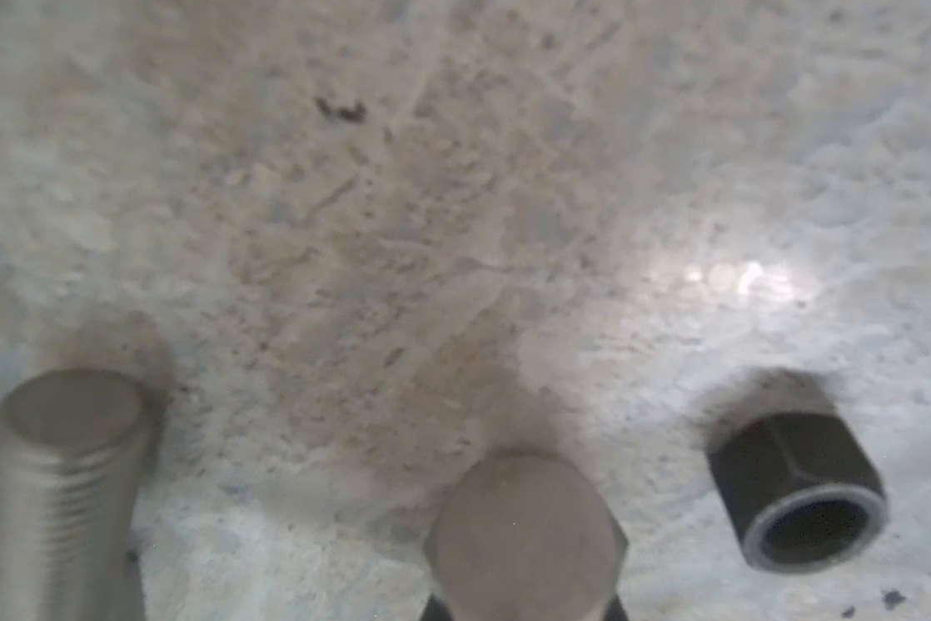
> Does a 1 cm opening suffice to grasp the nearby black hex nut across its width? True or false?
False.
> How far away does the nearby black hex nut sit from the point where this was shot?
7.3 cm.
